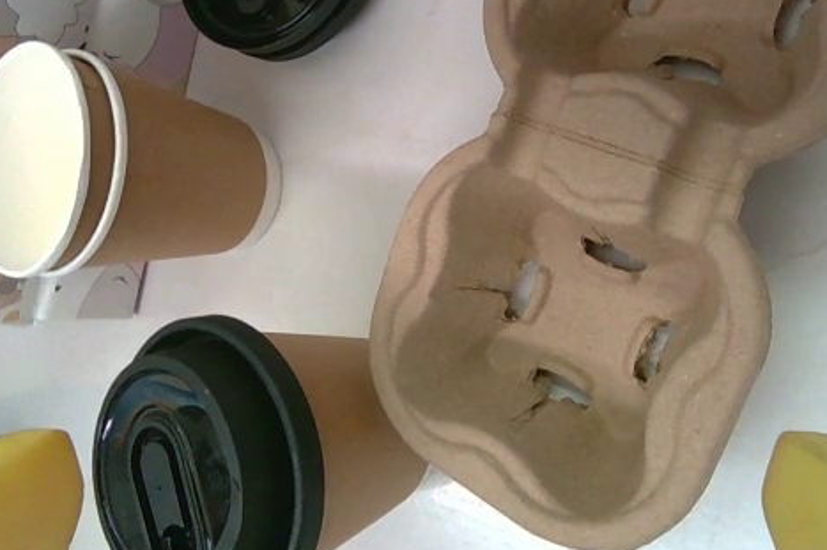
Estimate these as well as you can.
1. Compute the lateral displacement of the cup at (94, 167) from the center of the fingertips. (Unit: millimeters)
Left by 112 millimeters.
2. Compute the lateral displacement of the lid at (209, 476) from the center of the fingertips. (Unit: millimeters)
Left by 57 millimeters.
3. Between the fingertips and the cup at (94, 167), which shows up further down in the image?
The fingertips.
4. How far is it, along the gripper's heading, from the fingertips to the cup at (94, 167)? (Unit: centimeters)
15.0 centimeters.
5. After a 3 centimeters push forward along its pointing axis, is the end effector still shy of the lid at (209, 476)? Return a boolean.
True
